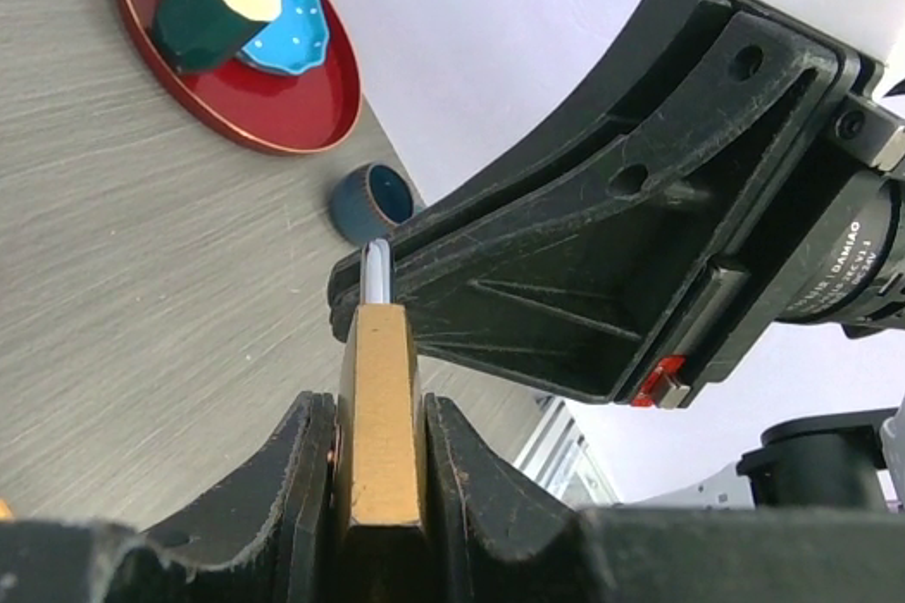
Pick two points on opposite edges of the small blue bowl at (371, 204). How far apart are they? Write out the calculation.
Real size ≈ 9.5 cm
Edge pixels: (336, 227), (403, 178)
Size in pixels = √((403 - 336)² + (227 - 178)²) = 83 px
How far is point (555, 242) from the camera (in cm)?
16.2
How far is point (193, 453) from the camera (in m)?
0.533
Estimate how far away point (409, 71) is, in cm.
87.1
